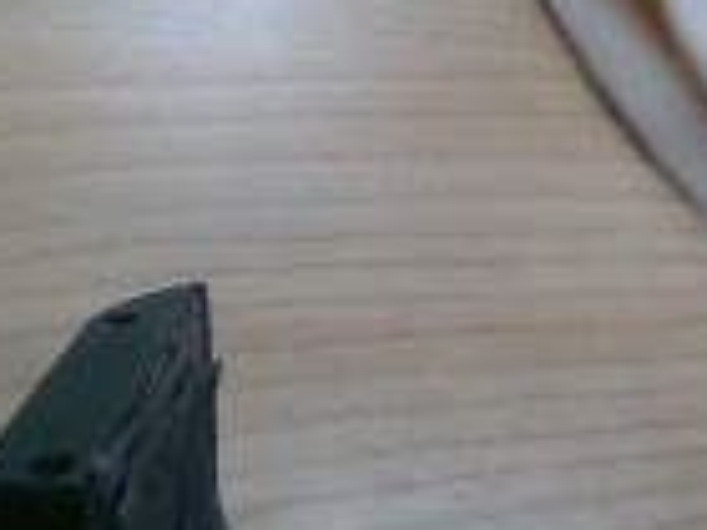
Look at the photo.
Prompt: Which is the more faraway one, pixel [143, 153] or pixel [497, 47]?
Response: pixel [497, 47]

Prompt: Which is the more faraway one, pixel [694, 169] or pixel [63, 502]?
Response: pixel [694, 169]

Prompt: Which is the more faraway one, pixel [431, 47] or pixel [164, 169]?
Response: pixel [431, 47]

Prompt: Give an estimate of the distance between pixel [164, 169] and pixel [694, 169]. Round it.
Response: 8 centimetres

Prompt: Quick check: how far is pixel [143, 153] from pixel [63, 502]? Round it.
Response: 9 centimetres

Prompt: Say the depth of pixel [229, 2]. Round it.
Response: 17 centimetres

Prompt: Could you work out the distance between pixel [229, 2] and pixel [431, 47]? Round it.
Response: 3 centimetres

